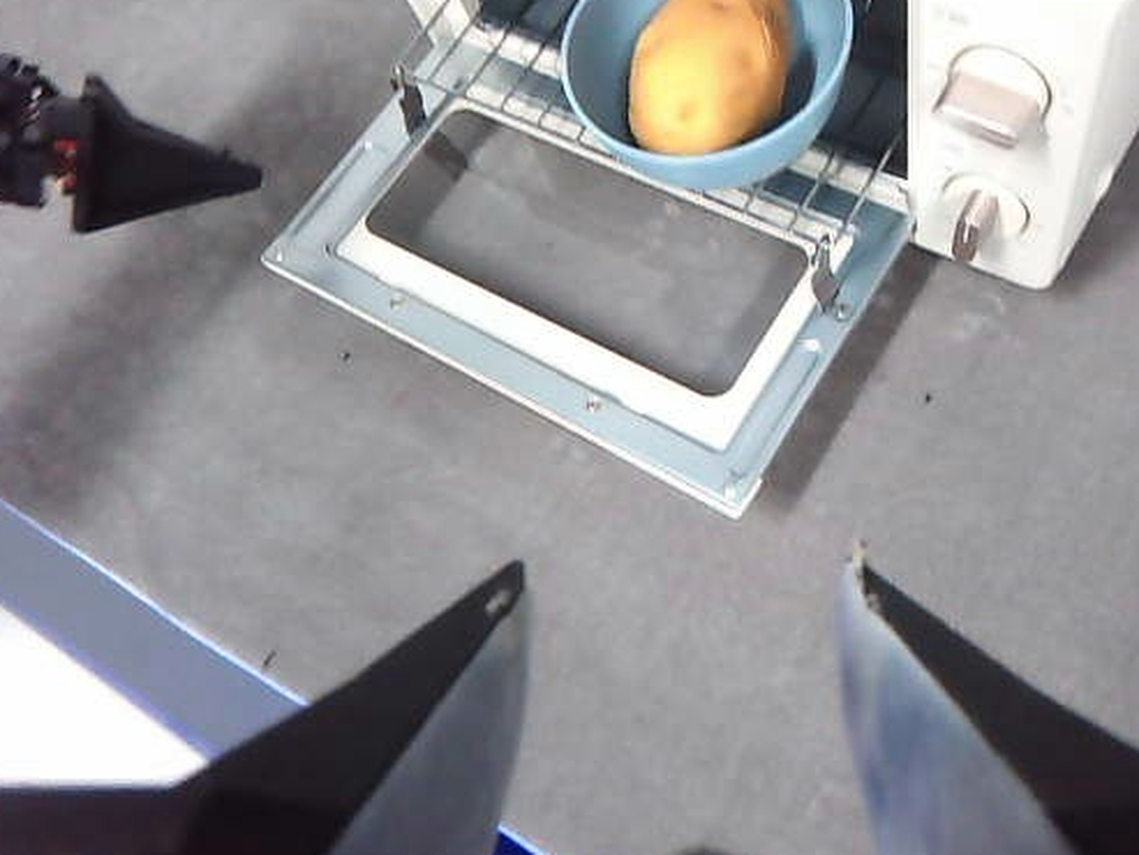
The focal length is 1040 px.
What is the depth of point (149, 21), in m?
0.696
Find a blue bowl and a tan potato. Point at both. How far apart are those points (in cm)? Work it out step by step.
Blue bowl: pixel (613, 10), depth ≈ 45.9 cm
Tan potato: pixel (710, 56), depth ≈ 41.3 cm
Difference across the image ≈ 5.4 cm
Depth difference = 45.9 - 41.3 = 4.6 cm
Straight-line distance = √(difference across the image² + depth difference²) = √(5.4² + 4.6²) = 7.1 cm
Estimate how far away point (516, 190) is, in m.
0.585
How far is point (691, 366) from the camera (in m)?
0.519
